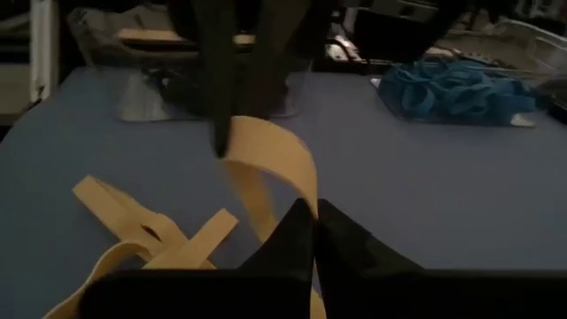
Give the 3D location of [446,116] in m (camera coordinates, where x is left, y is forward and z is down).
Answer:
(-0.223, 0.399, -0.063)

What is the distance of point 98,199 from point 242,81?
0.185 metres

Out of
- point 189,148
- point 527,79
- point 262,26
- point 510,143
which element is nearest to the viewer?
point 262,26

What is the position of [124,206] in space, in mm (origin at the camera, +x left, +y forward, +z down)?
(125, 221, 35)

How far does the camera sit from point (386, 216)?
0.848 ft

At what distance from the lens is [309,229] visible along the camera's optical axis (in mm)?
78

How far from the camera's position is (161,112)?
345 mm

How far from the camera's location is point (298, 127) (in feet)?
1.174

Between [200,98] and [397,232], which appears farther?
[200,98]

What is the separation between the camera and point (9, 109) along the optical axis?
329 millimetres

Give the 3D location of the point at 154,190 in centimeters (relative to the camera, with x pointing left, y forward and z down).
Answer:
(11.7, 25.6, 2.5)

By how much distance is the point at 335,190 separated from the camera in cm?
27.8

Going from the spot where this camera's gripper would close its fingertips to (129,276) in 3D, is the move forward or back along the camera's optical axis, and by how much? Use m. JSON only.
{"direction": "back", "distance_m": 0.074}

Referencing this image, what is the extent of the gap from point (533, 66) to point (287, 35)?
52.9cm

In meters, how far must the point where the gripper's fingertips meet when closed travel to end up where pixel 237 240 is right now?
0.132

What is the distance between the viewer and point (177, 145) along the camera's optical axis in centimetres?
30.6

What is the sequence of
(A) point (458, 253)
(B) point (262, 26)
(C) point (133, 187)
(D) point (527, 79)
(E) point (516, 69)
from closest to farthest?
(B) point (262, 26) < (A) point (458, 253) < (C) point (133, 187) < (D) point (527, 79) < (E) point (516, 69)

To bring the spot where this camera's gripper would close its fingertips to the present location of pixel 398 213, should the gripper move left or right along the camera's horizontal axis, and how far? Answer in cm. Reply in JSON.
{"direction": "right", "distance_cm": 9.1}

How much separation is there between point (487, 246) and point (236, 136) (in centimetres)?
25.1

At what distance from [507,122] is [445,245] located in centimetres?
28.5

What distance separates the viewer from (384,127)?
378mm

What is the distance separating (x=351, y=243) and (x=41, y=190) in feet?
0.924

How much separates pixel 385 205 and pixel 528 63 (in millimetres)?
404

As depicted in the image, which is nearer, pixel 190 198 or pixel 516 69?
pixel 190 198

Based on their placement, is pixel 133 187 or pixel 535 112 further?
pixel 535 112

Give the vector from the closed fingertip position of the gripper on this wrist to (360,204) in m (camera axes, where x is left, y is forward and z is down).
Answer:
(-0.057, 0.158, 0.021)

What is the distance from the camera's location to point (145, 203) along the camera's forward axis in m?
0.243
